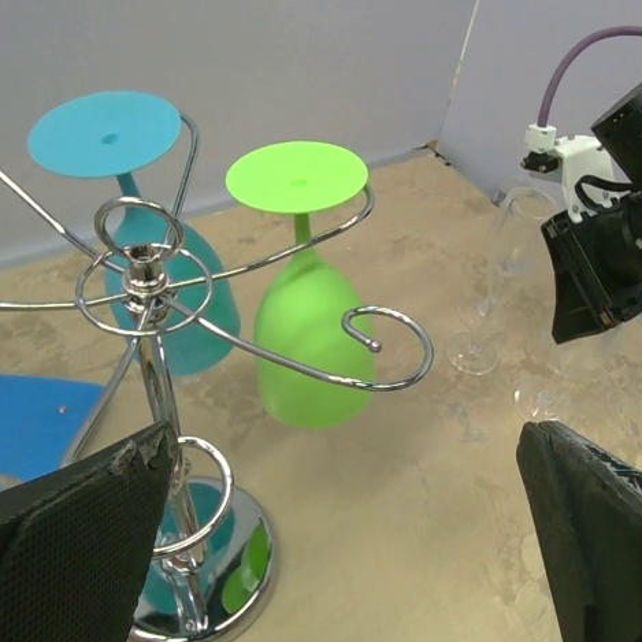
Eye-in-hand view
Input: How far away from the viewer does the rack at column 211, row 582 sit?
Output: 463 mm
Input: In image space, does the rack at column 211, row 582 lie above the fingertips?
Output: no
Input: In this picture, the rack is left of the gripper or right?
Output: left
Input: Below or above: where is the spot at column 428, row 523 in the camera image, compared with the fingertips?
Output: below
